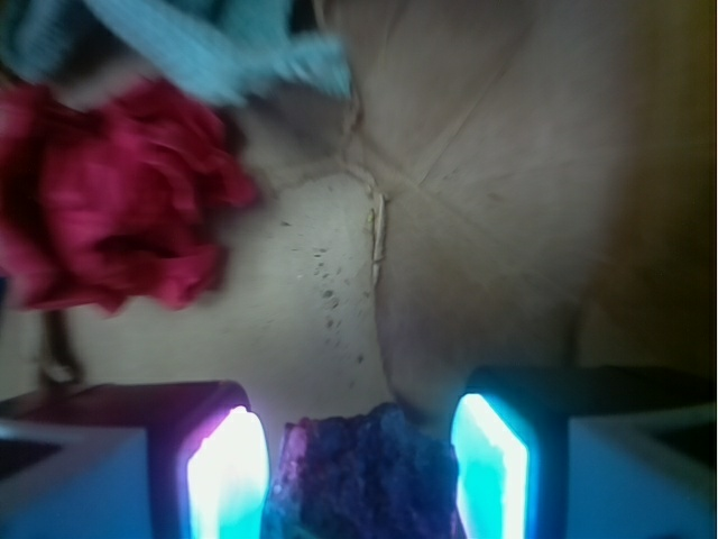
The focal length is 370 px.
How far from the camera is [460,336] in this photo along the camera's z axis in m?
0.107

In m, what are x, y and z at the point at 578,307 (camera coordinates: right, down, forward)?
(0.065, 0.009, 0.099)

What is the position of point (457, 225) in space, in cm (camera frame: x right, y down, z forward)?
(3.2, -1.3, 10.1)

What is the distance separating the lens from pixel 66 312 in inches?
4.55

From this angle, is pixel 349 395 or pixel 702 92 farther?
pixel 349 395

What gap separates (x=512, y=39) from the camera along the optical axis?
0.284 ft

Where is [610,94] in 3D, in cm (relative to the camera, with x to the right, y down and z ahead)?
(6.6, -4.3, 8.4)

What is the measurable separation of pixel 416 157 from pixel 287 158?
0.035 m

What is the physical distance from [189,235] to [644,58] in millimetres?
121

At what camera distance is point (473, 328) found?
0.106m

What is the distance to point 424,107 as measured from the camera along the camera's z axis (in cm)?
9.4

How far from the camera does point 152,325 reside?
11.6cm

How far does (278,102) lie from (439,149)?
0.147ft

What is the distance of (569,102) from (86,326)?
0.507ft

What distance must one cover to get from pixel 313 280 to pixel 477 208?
0.164ft

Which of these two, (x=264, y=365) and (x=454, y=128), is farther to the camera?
(x=264, y=365)

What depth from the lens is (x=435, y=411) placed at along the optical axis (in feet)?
0.367

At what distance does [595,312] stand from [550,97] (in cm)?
5.8

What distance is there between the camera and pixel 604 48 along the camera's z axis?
81 mm

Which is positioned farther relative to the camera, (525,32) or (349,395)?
(349,395)

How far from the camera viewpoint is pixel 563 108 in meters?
0.089
